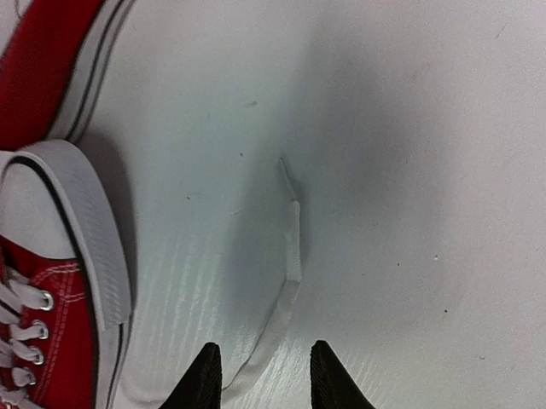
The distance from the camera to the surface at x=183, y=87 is 0.137 meters.
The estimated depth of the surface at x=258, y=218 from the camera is 0.130 meters.
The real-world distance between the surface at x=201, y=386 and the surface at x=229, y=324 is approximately 0.064 meters.
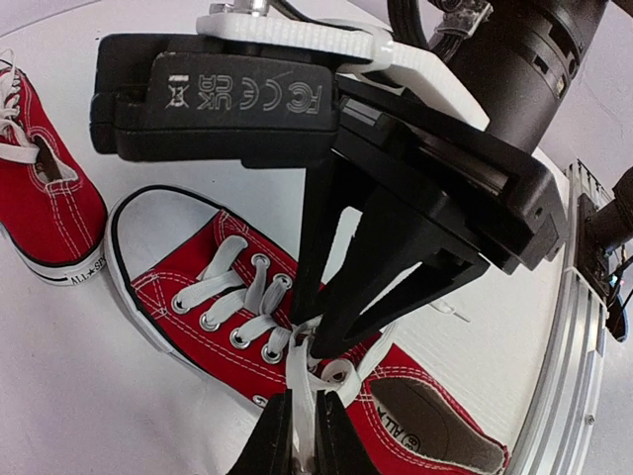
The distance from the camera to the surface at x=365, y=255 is 0.102 meters.
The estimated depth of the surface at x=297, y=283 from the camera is 0.136 meters.
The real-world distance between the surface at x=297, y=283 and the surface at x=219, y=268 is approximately 0.047 meters.
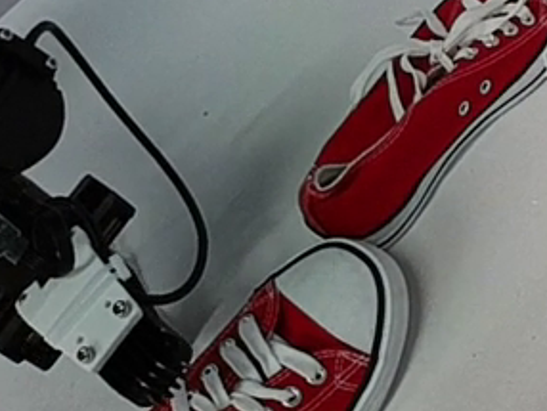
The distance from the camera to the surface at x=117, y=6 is 0.595 meters.
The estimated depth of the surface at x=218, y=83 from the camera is 0.491 meters.
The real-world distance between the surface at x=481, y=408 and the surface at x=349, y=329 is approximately 0.081 meters.
